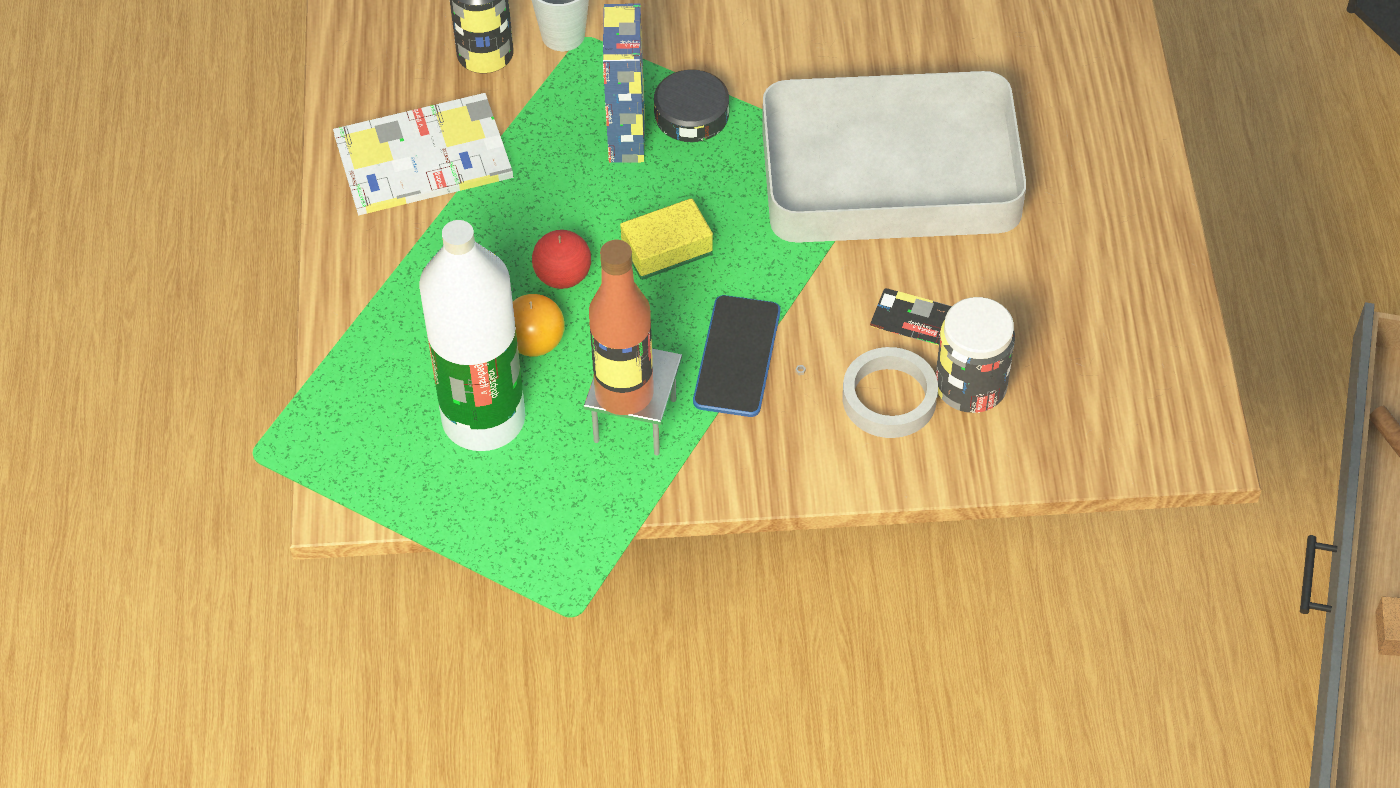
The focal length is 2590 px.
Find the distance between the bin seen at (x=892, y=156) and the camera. Around 9.5 ft.
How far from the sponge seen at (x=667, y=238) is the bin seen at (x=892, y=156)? Around 1.0 ft.
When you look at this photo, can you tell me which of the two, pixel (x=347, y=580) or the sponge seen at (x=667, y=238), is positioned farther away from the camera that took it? Pixel (x=347, y=580).
